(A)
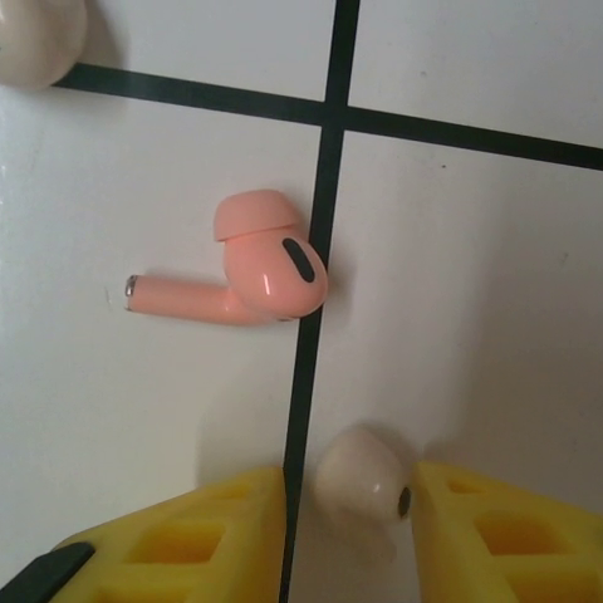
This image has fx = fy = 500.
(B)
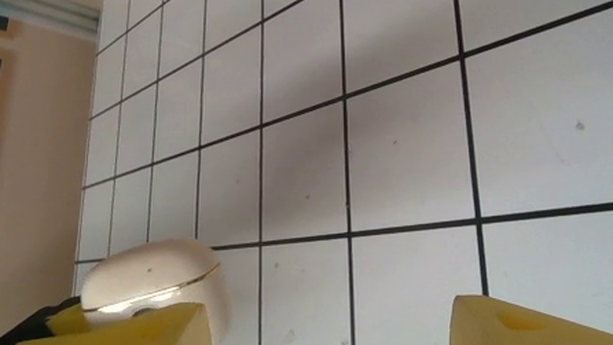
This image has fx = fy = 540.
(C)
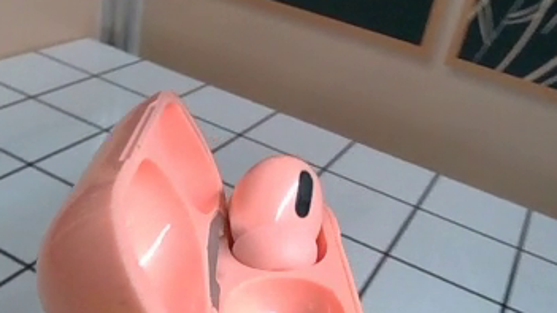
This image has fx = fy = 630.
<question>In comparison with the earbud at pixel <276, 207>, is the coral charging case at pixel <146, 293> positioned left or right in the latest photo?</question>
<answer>Left.</answer>
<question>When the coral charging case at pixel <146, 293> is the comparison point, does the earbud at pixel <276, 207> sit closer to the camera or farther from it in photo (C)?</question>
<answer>Farther.</answer>
